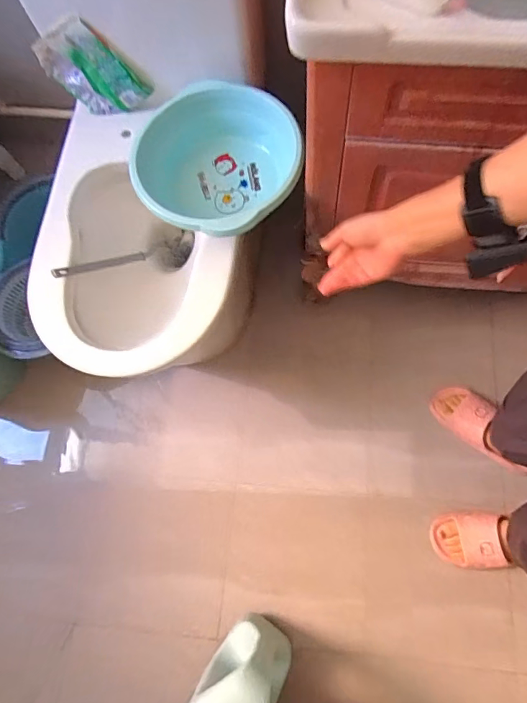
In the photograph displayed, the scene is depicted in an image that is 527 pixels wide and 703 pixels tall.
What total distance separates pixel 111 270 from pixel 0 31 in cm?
68.9

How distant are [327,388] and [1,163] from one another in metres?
1.102

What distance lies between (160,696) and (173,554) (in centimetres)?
24.4

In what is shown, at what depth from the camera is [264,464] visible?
1.105 metres

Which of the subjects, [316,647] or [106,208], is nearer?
[106,208]

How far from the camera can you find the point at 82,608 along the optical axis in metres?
1.095

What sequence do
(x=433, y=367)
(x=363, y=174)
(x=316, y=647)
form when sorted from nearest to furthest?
(x=363, y=174), (x=316, y=647), (x=433, y=367)

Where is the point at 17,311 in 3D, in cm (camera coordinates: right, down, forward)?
(-55.8, -10.7, 108.8)

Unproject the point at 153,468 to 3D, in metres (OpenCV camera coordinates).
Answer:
(-0.253, 0.260, 1.149)

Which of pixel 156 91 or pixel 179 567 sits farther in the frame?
pixel 179 567

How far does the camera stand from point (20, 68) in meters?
1.133

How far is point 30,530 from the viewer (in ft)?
3.731

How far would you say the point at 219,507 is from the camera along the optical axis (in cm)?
109.7

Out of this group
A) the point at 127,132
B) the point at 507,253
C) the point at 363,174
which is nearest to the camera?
the point at 507,253

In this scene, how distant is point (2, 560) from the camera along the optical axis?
3.686ft

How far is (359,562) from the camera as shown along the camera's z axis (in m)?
1.047

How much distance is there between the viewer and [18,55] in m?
1.094

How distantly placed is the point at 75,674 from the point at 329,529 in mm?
593

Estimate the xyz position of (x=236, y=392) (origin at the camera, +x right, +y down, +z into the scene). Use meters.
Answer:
(-0.058, 0.083, 1.144)

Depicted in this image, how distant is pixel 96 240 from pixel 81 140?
0.706ft

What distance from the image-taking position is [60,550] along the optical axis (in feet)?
3.689

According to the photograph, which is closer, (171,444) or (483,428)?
(483,428)

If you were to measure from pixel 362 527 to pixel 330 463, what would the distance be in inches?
5.94
